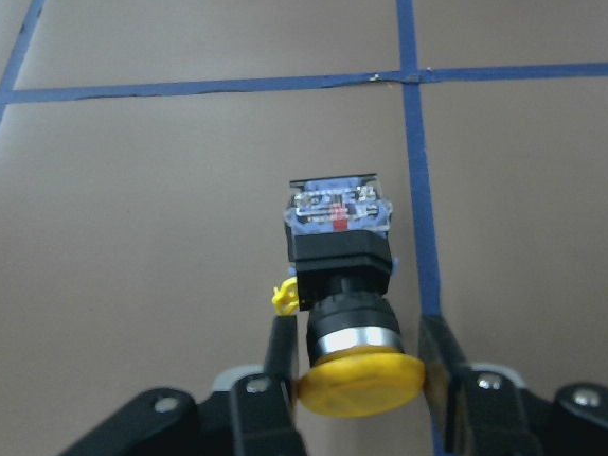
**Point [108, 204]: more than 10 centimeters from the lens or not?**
Yes.

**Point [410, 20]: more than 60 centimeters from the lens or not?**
No.

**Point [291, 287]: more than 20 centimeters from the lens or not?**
No.

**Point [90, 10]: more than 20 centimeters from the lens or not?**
Yes.

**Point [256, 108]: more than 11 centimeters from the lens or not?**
Yes.

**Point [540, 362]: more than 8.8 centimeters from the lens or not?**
Yes.

